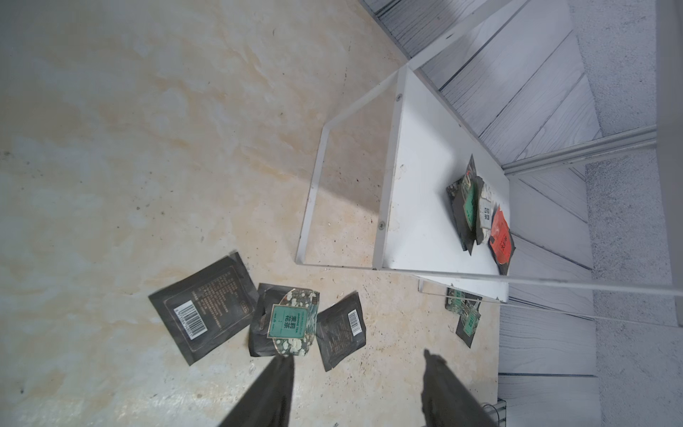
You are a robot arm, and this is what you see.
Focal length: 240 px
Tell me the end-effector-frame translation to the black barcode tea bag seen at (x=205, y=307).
Left by 6 inches, down by 4 inches, forward by 5 inches.
